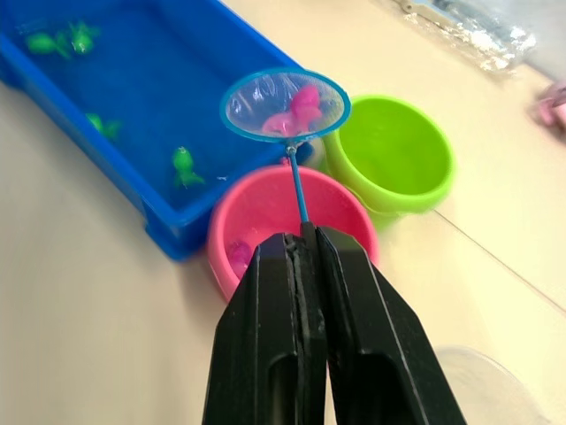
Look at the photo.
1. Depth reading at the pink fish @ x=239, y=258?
271 millimetres
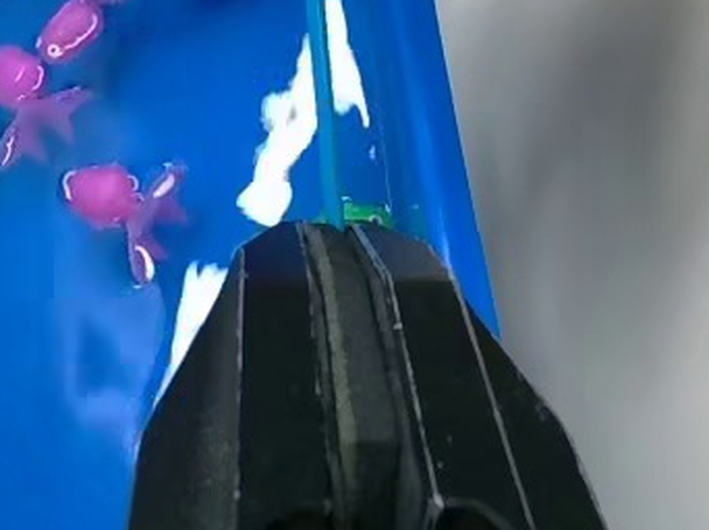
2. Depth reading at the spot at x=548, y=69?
234 millimetres
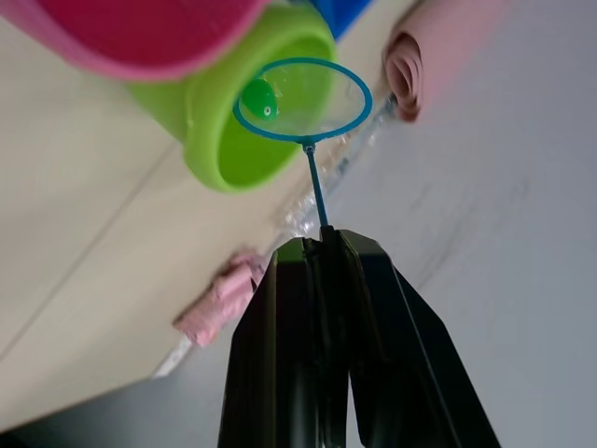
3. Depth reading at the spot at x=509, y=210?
619 millimetres
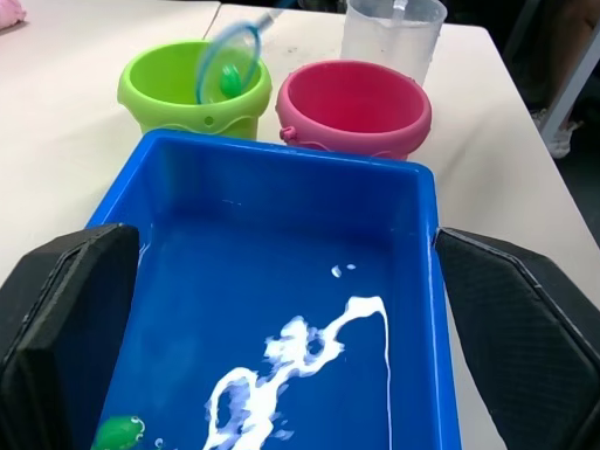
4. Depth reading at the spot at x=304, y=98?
341 millimetres
